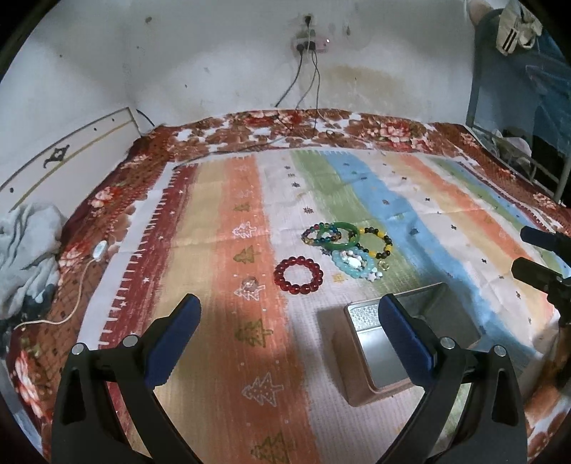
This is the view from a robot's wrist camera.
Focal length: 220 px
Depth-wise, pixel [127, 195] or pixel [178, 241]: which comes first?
Looks like pixel [178, 241].

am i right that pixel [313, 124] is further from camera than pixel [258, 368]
Yep

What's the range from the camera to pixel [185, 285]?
It's roughly 295mm from the lens.

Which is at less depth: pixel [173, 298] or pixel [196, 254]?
Pixel [173, 298] is in front.

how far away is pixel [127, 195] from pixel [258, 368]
588mm or so.

